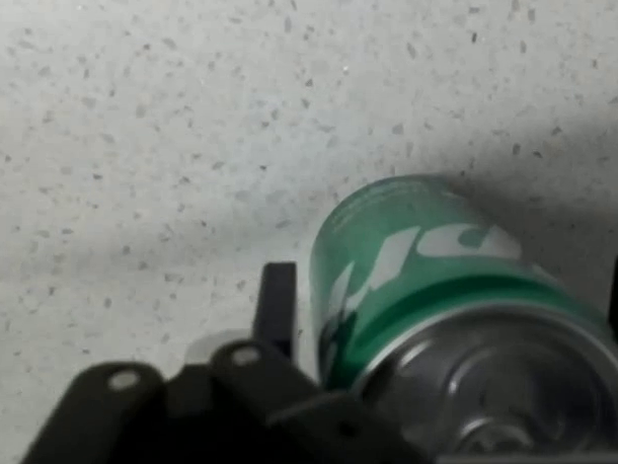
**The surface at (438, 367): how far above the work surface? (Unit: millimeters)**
It's 95 millimeters up.

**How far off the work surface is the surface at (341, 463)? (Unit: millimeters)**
Its height is 136 millimeters.

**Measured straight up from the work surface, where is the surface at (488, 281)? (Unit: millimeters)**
Its height is 87 millimeters.

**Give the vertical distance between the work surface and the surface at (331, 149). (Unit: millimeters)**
Its height is 0 millimeters.

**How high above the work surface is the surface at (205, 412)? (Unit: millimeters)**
Its height is 107 millimeters.

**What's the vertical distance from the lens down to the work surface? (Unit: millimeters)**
The camera is at 211 millimeters.

